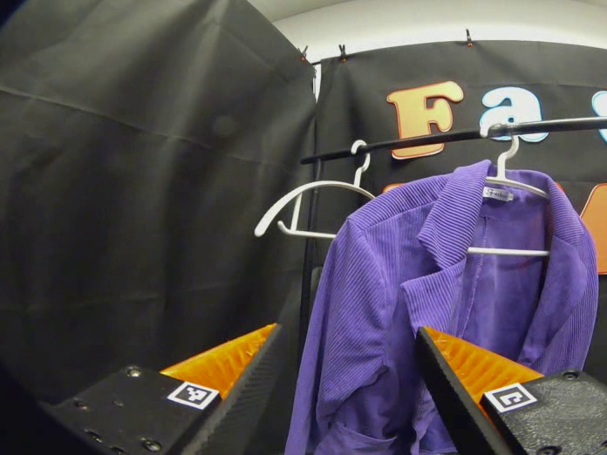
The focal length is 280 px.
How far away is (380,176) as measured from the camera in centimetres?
75.6

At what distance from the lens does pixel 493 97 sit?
55.9 cm

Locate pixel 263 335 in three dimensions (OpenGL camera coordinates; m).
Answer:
(-0.023, -0.064, -0.136)

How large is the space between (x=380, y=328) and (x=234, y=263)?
0.48m

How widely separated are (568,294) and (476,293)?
0.388 ft

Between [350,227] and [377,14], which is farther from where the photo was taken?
[377,14]

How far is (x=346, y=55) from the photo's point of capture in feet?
2.68

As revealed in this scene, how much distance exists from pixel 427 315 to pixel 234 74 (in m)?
0.68

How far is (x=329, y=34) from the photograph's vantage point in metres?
1.14

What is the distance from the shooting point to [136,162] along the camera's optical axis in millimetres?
420

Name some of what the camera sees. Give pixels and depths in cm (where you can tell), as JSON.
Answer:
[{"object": "thin black metal clothes rail", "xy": [583, 125]}, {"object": "purple ribbed corduroy jacket", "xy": [391, 303], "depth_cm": 24.7}]

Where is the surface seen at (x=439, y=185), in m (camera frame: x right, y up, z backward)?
(0.137, 0.047, -0.254)

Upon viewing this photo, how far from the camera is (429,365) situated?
0.11 meters

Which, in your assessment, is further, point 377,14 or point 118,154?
point 377,14

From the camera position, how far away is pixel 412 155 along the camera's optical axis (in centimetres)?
70.0

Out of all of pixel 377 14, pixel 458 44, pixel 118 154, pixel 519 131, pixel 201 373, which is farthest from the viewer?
pixel 377 14

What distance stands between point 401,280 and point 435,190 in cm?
10.8

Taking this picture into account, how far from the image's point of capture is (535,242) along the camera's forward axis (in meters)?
0.24
